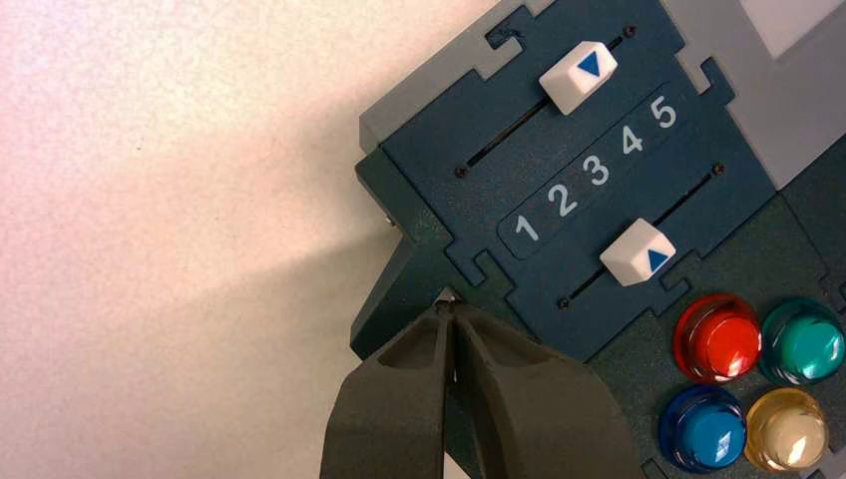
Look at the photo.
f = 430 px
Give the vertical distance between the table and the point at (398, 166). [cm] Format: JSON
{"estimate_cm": 8.9}
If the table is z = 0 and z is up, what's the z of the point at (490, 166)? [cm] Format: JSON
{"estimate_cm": 8.9}
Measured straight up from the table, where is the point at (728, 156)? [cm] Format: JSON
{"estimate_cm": 9.0}
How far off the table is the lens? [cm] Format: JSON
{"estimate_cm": 22.1}
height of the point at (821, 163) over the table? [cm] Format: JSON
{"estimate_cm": 9.0}
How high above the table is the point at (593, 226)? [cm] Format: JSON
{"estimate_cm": 9.0}
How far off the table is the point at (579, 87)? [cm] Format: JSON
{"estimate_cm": 10.4}
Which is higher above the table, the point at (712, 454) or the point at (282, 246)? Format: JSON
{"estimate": "point at (712, 454)"}
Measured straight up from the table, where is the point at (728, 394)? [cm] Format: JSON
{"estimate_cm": 9.1}
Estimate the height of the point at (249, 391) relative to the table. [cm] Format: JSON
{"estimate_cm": 0.0}
